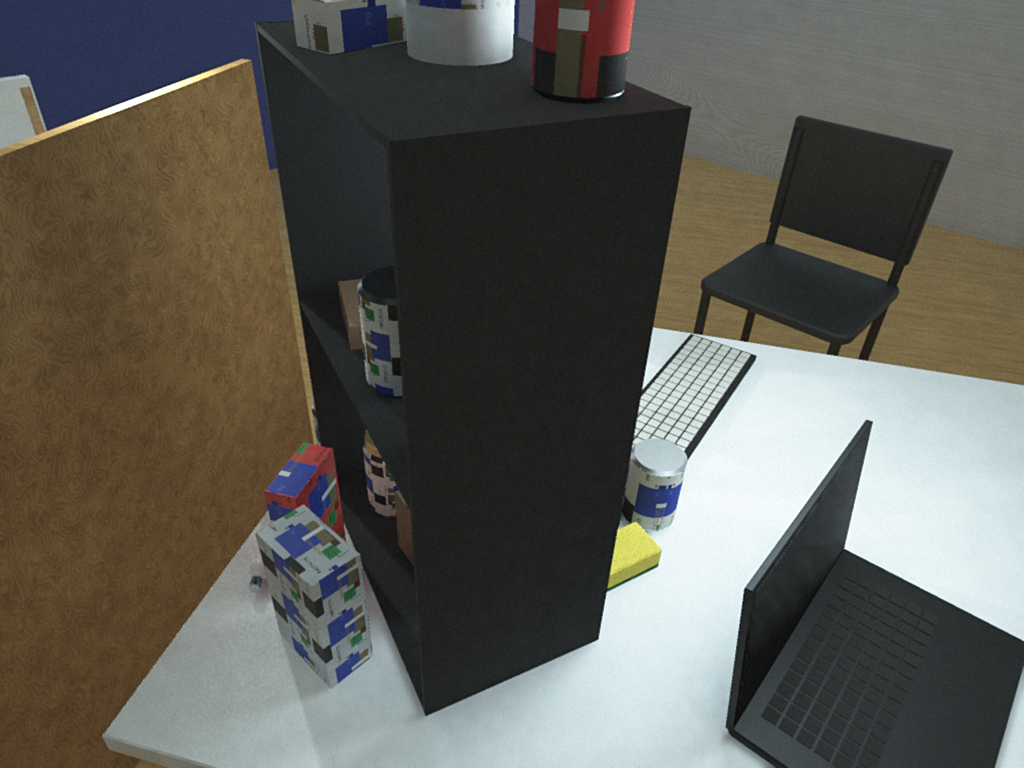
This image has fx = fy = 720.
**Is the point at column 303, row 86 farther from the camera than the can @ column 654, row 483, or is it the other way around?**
the can @ column 654, row 483

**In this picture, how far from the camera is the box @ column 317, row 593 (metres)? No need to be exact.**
0.69 m

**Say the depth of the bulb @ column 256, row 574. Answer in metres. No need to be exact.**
0.88 m

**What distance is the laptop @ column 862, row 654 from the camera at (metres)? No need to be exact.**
0.83 m

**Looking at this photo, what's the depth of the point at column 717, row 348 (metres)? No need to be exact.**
1.34 m

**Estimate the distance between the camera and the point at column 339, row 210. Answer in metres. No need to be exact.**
0.82 m

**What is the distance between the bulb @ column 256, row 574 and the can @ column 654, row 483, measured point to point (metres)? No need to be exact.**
0.51 m

